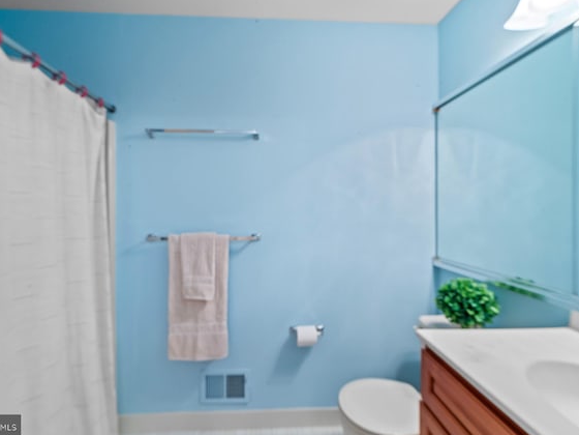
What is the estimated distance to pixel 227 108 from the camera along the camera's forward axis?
4.70 feet

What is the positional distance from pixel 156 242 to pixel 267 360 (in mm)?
931

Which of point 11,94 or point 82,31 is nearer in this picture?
point 11,94

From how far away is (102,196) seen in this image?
1.23 meters

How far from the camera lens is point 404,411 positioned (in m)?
1.18

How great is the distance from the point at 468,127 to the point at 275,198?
1.03 meters

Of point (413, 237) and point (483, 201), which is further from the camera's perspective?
point (413, 237)

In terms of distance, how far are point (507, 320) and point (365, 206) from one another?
0.80 m

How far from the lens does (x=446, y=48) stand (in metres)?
1.47

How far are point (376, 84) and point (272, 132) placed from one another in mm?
670

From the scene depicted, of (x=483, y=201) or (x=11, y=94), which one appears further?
(x=483, y=201)

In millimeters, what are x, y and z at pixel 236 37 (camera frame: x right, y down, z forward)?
(-308, -1020, 1428)

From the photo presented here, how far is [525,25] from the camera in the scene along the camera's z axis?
1.04 m

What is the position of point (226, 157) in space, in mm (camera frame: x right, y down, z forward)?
(-363, -340, 1436)

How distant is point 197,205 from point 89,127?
2.02ft

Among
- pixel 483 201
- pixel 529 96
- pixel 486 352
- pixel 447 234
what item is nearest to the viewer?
pixel 486 352

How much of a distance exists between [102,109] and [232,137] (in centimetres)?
66

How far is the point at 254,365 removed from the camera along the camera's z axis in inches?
57.5

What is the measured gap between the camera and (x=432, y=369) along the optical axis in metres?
0.87

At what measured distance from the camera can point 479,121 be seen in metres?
1.21

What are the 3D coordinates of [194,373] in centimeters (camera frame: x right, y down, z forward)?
(-54, 89, 143)

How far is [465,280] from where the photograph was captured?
113 cm

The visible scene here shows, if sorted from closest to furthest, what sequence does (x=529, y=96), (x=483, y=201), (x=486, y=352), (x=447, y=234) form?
(x=486, y=352) → (x=529, y=96) → (x=483, y=201) → (x=447, y=234)
